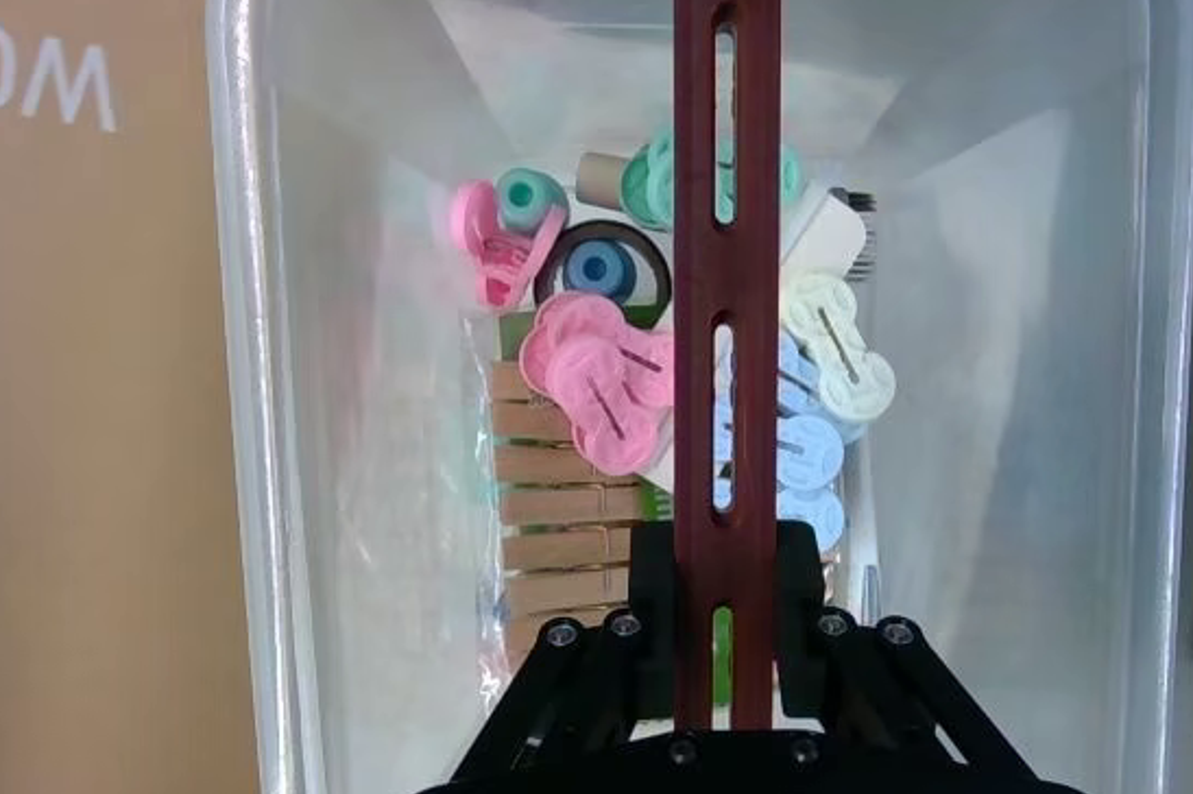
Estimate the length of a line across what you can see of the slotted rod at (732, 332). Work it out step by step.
Actual size ~ 1.9 cm
Edges: (675, 332), (777, 332)
Size in pixels = 777 - 675 = 102 px
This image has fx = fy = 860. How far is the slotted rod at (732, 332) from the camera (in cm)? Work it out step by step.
Distance = focal length * actual size / size in pixels = 860 * 1.9 / 102 = 16.0 cm
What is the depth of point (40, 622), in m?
0.439
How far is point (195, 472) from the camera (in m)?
0.434
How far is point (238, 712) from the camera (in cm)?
45.6
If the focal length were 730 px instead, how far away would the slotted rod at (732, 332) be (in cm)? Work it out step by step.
Distance = focal length * actual size / size in pixels = 730 * 1.9 / 102 = 13.6 cm
